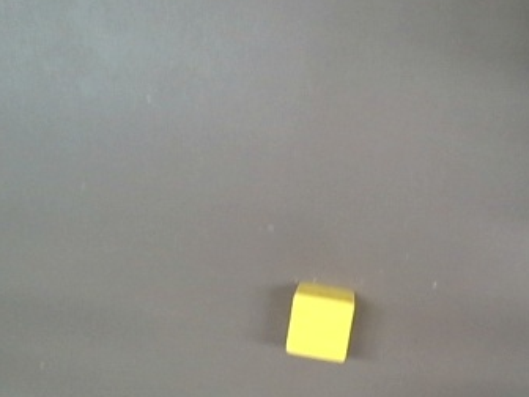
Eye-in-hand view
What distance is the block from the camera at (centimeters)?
48.9 cm.
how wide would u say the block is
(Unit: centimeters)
4.8 cm.
